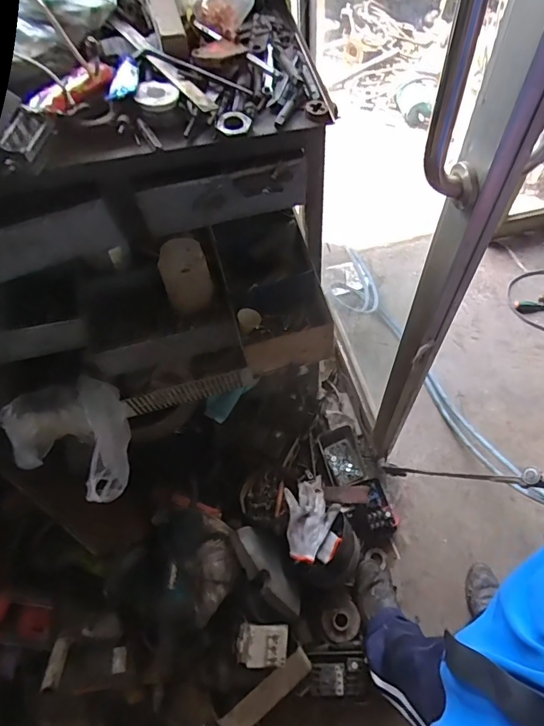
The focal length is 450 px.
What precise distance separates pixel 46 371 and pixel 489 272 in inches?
55.38

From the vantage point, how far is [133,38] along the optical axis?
0.63m

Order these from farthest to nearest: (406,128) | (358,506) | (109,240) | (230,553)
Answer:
(406,128) → (358,506) → (230,553) → (109,240)

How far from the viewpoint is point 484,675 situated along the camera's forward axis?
14.86 inches

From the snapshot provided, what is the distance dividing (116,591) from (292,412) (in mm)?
600

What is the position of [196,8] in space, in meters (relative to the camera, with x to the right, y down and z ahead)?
(-0.093, -0.470, 0.640)

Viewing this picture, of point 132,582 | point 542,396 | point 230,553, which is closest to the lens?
point 132,582

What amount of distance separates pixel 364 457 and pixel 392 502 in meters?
0.15

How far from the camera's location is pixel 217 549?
1.04 metres

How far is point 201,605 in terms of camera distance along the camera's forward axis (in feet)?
3.33

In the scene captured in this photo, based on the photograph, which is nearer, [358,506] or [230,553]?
[230,553]

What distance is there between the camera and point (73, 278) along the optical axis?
32.37 inches

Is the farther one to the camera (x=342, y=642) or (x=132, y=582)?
(x=342, y=642)

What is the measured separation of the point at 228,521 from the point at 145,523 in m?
0.19

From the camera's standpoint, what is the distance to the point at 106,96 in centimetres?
59.3

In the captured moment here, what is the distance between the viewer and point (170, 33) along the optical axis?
1.976ft

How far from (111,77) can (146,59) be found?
5.1 centimetres

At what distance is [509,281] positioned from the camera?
1.54 m

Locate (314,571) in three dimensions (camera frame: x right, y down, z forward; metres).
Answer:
(0.114, 0.519, 1.096)

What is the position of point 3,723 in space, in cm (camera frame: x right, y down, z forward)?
(-58.8, 80.9, 107.5)

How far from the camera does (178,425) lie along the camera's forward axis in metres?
1.24

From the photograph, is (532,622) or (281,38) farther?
(281,38)

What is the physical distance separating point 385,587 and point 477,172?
3.388 feet
